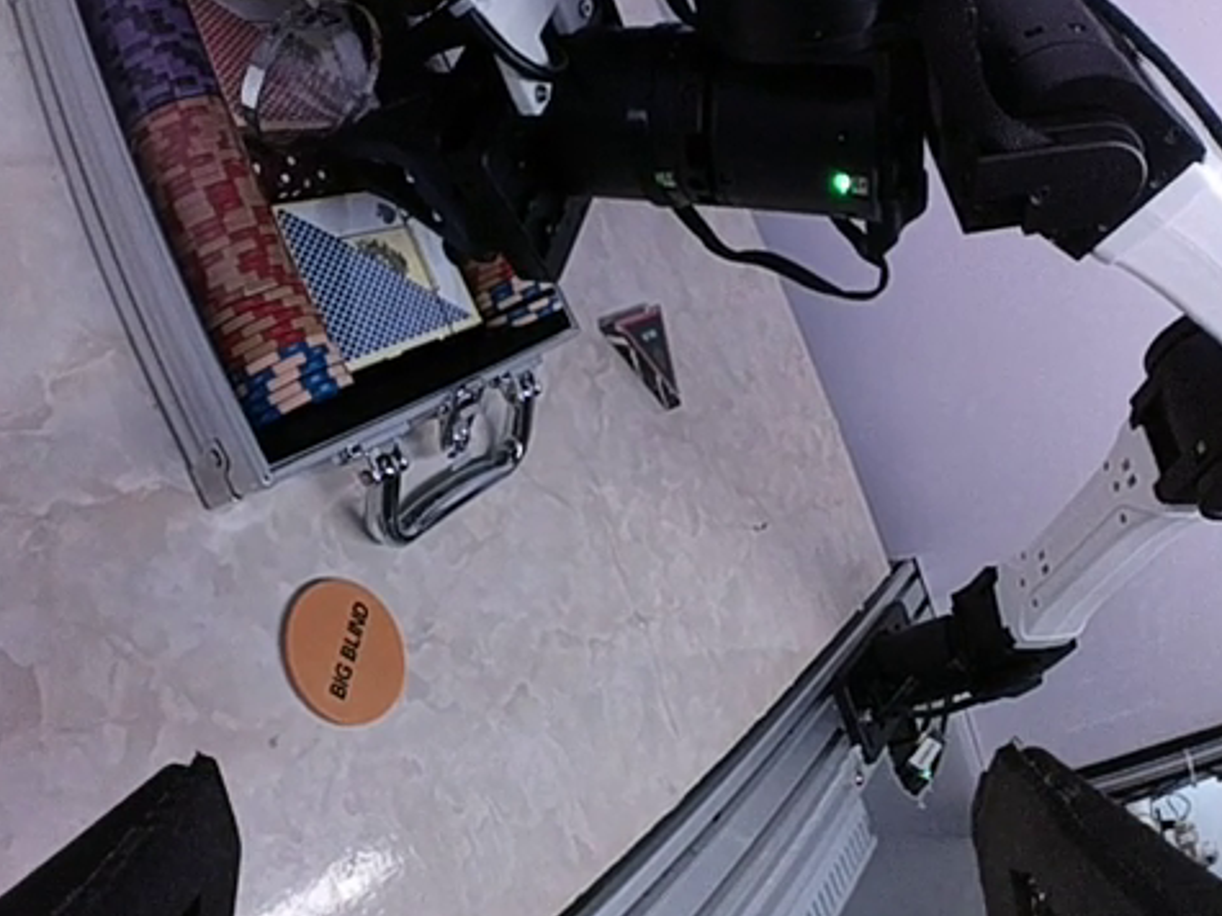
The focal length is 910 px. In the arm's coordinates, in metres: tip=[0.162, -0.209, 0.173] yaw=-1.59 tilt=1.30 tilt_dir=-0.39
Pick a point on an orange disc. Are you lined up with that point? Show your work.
Orange disc: pixel (340, 639)
Spot straight below the gripper: (49, 841)
Error right in the picture ≈ 0.084 m
Error up in the picture ≈ 0.086 m
Picture right, in the arm's axes = (cos(yaw), sin(yaw)) = (cos(-1.59), sin(-1.59)) = (-0.019, -1.000)
Picture up, in the arm's axes = (-sin(yaw), cos(yaw)) = (1.000, -0.019)
Move = error right · picture right + error up · picture up = 0.084 · (-0.019, -1.000) + 0.086 · (1.000, -0.019) = (0.084, -0.086) m
Goal = tip + move = (0.162, -0.209) + (0.084, -0.086) = (0.246, -0.295) m
Length of the move = √(0.084² + (-0.086)²) = 0.120 m
Lined up (within 0.02 m)? 0.120 ≥ 0.02, so no
